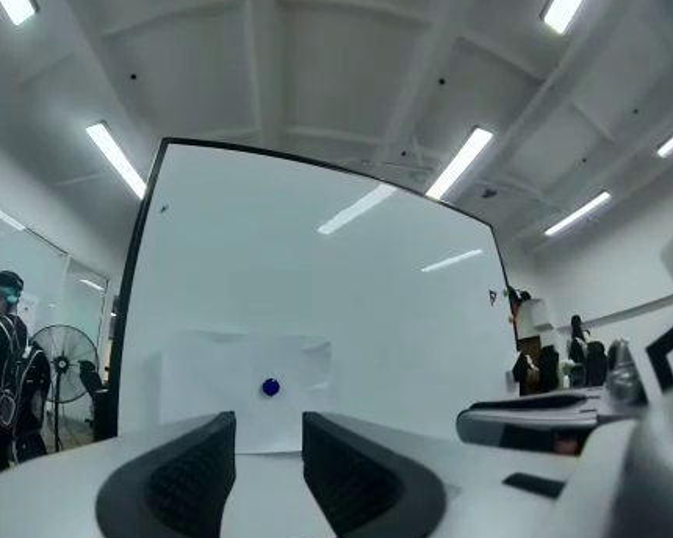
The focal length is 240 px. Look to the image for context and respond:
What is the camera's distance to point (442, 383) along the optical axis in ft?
1.886

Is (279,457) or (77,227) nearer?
(279,457)

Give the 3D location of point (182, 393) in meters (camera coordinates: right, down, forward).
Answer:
(-0.244, 0.204, 0.296)

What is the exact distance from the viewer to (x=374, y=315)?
545 mm

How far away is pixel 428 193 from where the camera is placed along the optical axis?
269.9 centimetres

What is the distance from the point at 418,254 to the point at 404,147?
316.1cm

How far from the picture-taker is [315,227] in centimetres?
55.8

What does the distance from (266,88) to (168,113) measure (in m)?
1.229

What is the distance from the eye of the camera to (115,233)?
278.4cm

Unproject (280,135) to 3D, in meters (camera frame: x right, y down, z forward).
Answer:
(-0.652, -1.783, 2.885)

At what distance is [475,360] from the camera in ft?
2.202

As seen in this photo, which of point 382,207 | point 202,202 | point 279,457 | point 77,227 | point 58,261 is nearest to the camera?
point 279,457

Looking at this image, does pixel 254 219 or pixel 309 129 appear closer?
pixel 254 219

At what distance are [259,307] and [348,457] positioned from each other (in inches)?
15.22

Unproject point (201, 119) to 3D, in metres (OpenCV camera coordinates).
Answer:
(-1.540, -1.915, 2.373)

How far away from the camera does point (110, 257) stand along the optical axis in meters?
2.845

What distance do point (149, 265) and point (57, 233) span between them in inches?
136.19

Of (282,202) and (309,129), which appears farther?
(309,129)

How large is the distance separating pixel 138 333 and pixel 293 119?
3135mm

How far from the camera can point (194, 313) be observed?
36.5 cm

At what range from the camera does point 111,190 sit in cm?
228.4

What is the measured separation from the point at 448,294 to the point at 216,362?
646mm

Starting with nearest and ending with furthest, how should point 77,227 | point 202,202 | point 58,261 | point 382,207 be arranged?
point 202,202 → point 382,207 → point 58,261 → point 77,227
